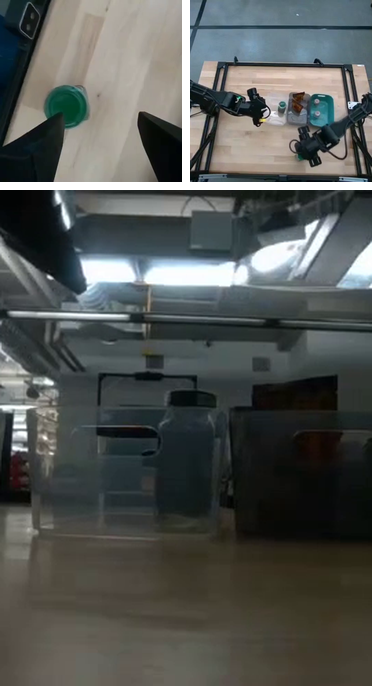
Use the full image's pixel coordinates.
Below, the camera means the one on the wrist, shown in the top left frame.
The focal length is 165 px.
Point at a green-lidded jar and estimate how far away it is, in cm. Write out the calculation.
Location: (66, 106)
Edge pixels: (44, 107), (89, 107)
Span in pixels = 89 - 44 = 45 px
Physical span ≈ 4.6 cm
Distance from the camera = focal length × physical span / span in pixels = 165 × 4.6 / 45 = 16.9 cm
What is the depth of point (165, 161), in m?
0.076
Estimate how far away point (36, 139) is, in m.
0.068
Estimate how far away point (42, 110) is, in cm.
27.5
